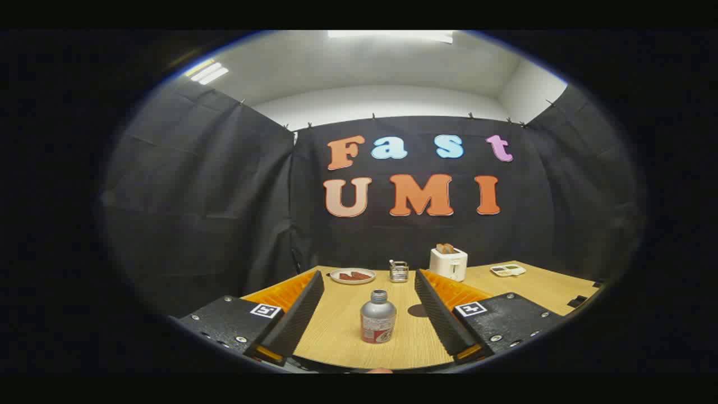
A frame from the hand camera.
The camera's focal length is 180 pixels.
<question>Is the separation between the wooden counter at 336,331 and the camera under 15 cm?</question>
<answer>no</answer>
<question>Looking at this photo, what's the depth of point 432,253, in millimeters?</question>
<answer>about 832 mm</answer>
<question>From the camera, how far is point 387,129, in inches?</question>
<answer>about 46.9 in</answer>
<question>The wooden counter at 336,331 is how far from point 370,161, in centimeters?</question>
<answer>about 110.6 cm</answer>
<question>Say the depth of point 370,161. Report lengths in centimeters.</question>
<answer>about 119.3 cm</answer>
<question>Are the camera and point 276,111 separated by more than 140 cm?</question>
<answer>yes</answer>
